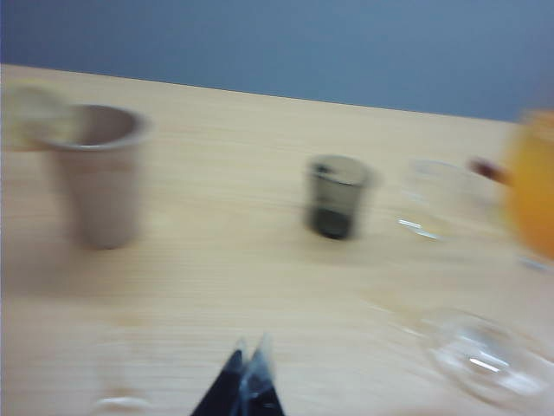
depth from camera for the spot at x=62, y=115
Answer in cm. Answer: 26.9 cm
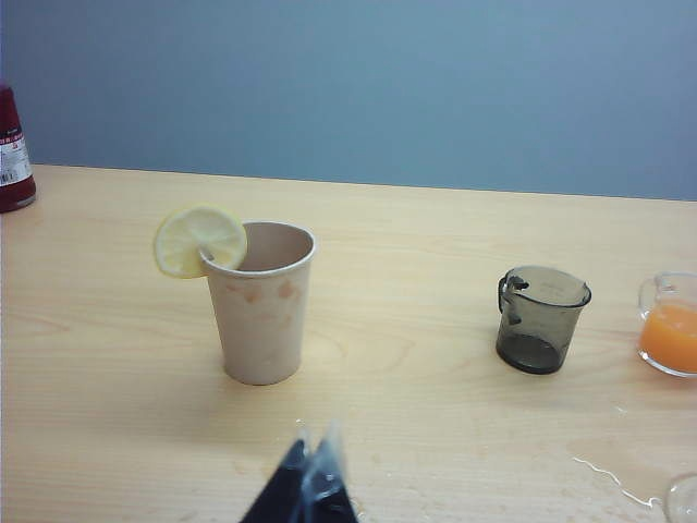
depth from camera for the spot at x=124, y=61
Answer in cm. Answer: 64.9 cm
